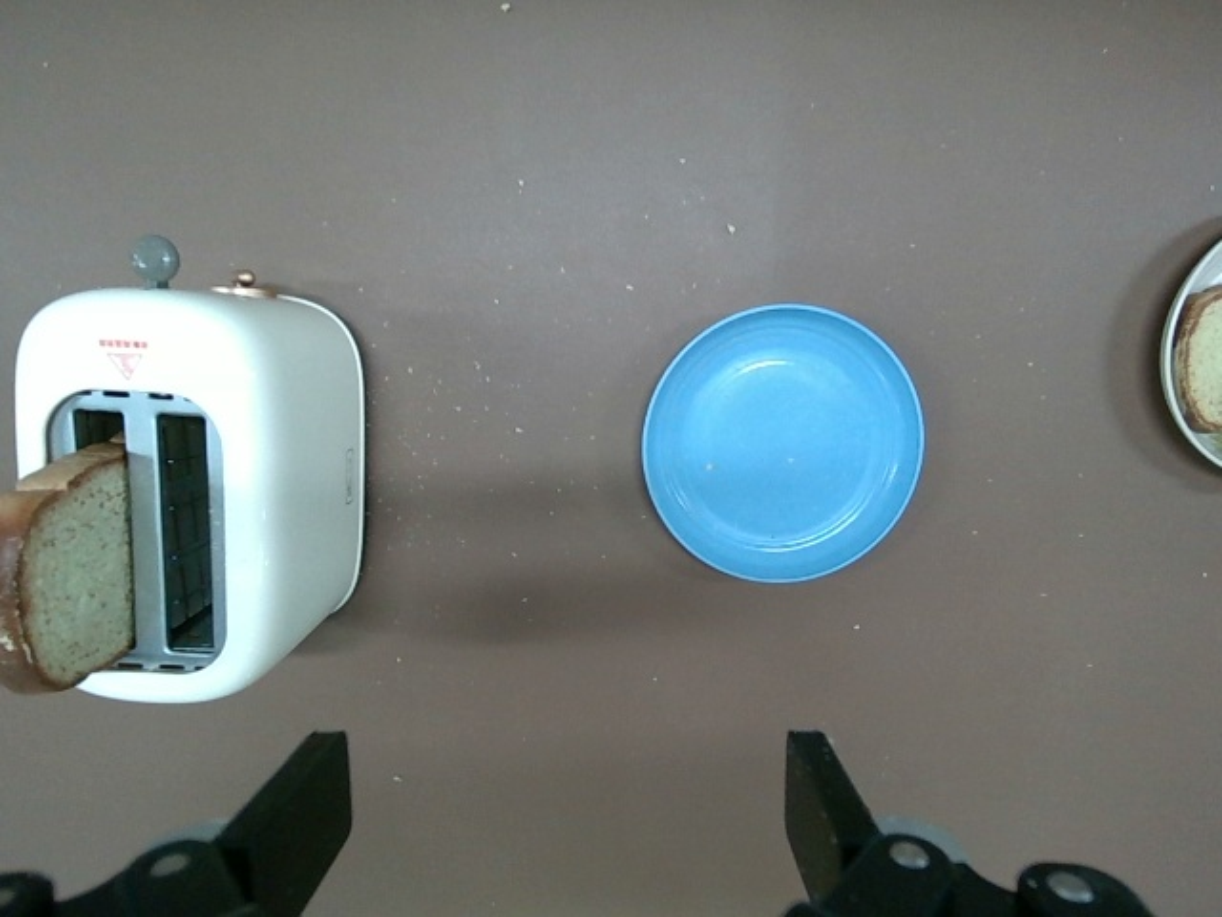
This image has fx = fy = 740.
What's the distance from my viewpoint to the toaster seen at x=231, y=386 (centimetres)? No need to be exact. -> Roughly 37 cm
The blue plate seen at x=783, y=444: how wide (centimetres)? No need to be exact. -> Roughly 20 cm
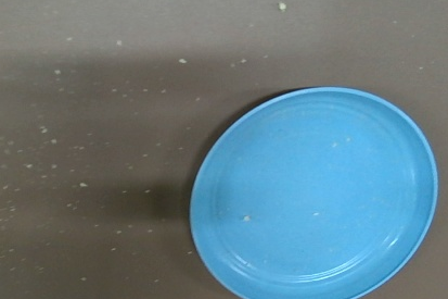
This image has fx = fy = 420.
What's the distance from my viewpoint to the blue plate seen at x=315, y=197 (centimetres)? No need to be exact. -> Roughly 35 cm
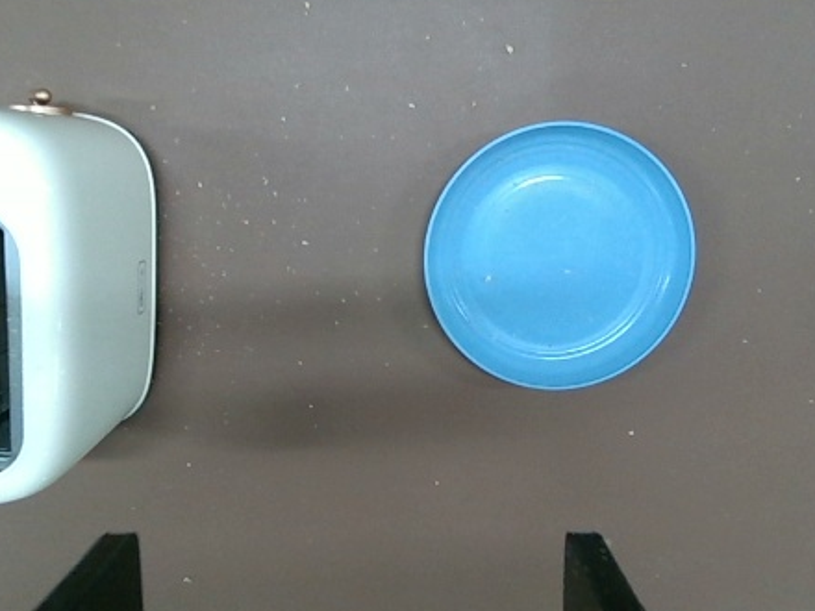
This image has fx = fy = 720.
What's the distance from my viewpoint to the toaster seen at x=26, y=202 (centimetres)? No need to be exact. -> Roughly 37 cm
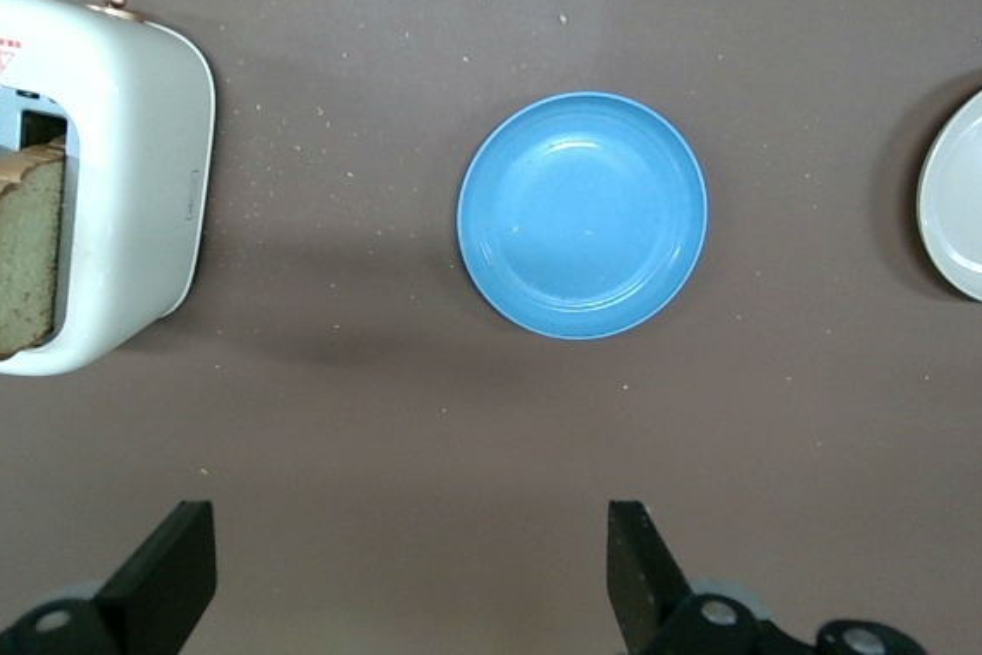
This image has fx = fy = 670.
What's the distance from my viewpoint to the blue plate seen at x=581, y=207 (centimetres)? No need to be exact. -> Roughly 54 cm
